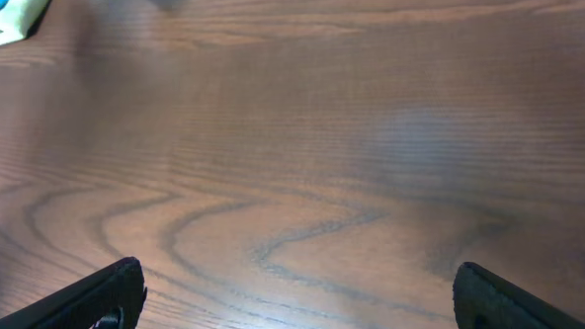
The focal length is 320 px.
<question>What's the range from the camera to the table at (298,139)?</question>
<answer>Approximately 294 millimeters.</answer>
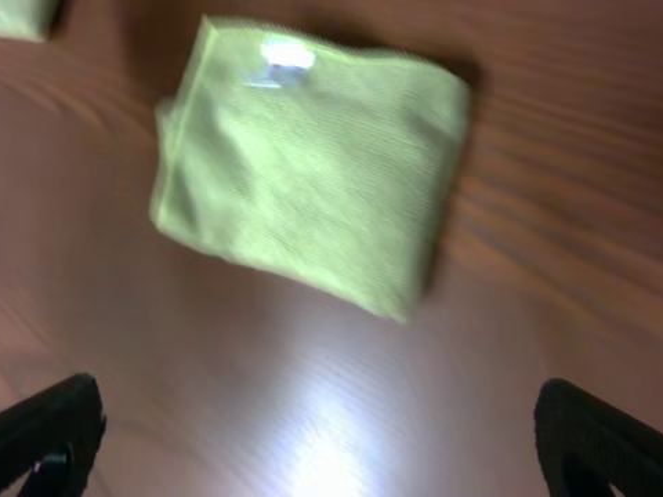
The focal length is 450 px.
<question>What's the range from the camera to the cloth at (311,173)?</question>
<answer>Approximately 221 millimeters.</answer>
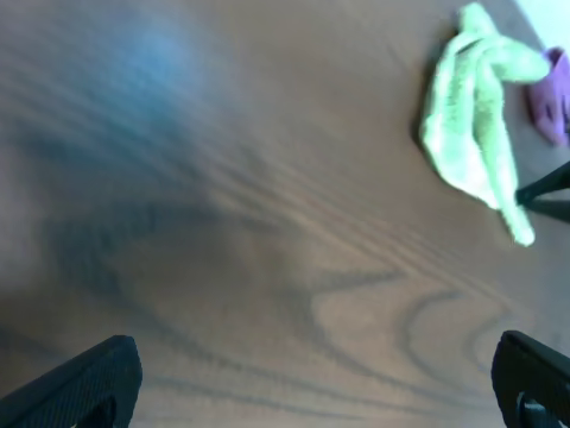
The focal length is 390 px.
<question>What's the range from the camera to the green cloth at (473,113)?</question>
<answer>Approximately 377 millimeters.</answer>
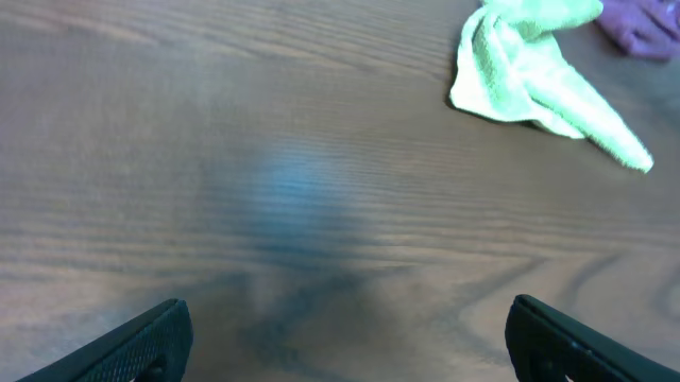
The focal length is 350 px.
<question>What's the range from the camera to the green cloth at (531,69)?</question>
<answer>Approximately 370 millimeters.</answer>
